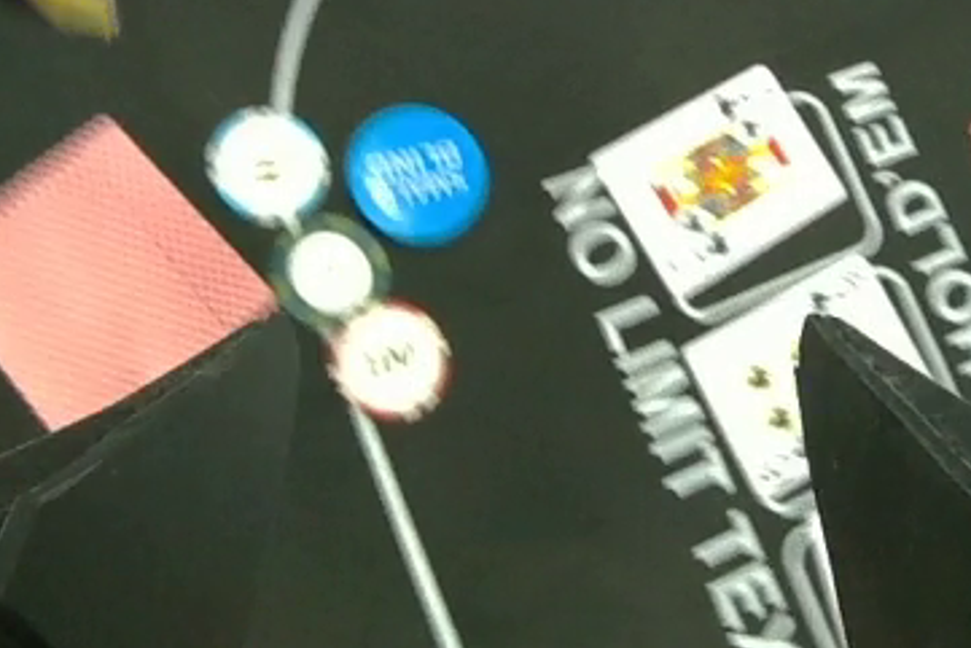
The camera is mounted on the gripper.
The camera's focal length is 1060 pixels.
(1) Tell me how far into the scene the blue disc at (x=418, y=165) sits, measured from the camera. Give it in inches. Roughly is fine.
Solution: approximately 15 in
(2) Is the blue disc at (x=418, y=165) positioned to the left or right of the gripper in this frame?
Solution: left
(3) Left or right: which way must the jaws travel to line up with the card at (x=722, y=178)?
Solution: right
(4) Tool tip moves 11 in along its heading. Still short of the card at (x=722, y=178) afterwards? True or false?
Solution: false
